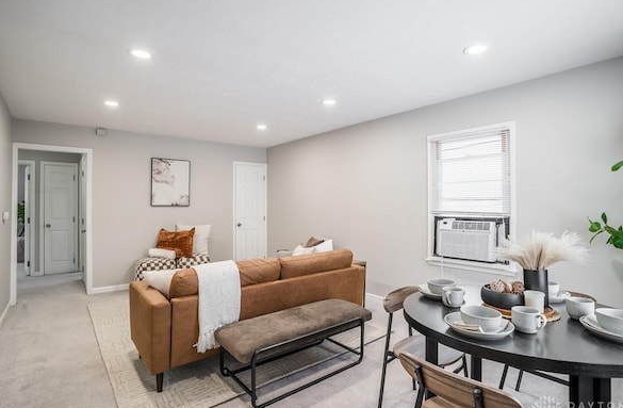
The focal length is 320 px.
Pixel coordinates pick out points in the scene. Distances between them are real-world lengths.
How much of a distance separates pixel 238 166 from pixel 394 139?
328cm

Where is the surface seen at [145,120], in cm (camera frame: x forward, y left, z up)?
(448, 233, 117)

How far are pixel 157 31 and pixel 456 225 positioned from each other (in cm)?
329

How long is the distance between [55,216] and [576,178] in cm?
791

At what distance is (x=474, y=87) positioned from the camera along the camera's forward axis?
3.27 metres

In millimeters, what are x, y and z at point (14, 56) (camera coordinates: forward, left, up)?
(2524, 2360, 1168)

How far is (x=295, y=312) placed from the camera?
265cm

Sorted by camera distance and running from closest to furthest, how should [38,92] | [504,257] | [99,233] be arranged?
[504,257] < [38,92] < [99,233]

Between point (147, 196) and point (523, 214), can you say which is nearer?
point (523, 214)

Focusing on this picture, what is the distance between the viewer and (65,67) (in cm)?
274

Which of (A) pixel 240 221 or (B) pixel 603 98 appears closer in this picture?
(B) pixel 603 98

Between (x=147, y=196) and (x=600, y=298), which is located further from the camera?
(x=147, y=196)

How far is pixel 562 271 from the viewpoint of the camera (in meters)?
2.89

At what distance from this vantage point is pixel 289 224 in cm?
609

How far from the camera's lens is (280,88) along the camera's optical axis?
3.30 metres

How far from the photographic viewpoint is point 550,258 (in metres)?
1.65

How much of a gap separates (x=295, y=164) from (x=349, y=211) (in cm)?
163

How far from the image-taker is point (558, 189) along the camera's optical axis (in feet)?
9.48

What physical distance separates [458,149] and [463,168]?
0.75 feet

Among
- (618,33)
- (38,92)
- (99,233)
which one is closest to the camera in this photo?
(618,33)

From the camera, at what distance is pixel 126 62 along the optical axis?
264 centimetres

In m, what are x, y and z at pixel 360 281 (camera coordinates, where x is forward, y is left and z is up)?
(3.51, -0.53, -0.84)

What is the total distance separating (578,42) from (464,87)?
3.25 ft
